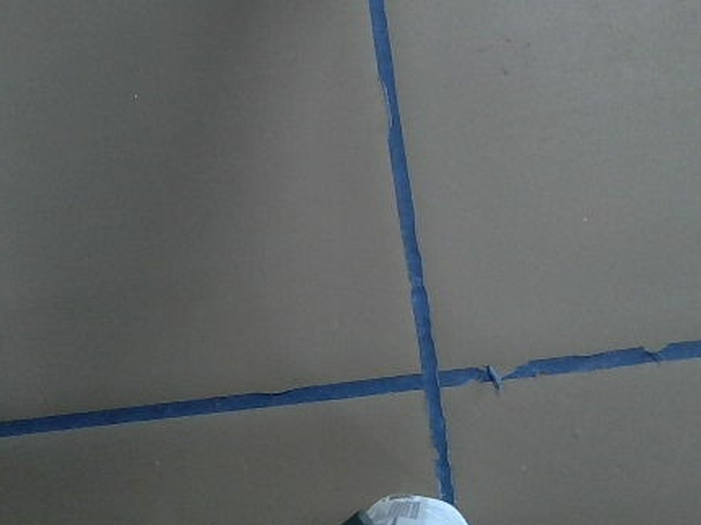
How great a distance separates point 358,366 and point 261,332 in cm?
6.5

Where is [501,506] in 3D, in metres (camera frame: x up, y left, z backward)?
(-0.143, -0.089, -0.436)

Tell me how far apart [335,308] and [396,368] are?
5.3 centimetres

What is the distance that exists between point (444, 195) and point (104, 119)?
0.766ft

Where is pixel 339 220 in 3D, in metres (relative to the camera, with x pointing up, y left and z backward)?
(0.027, 0.007, -0.477)

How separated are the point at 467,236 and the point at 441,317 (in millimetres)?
53

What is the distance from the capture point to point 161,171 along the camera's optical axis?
1.631 feet

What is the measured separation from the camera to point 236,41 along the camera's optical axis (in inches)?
19.94

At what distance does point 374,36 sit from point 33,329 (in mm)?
294

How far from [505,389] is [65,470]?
282 millimetres

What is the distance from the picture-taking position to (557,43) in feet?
1.579

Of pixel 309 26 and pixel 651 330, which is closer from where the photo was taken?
pixel 651 330

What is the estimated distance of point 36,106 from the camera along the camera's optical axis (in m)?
0.516

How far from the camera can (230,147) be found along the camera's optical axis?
19.48 inches

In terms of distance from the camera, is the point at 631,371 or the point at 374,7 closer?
the point at 631,371

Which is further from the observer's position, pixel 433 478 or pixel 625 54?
pixel 625 54

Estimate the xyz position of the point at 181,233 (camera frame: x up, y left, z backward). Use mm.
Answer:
(19, 110, -488)

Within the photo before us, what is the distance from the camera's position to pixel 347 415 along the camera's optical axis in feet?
1.494

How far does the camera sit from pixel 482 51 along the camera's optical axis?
48.6 centimetres

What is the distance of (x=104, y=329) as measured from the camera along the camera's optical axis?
0.483 meters

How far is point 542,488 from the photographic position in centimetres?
43.5
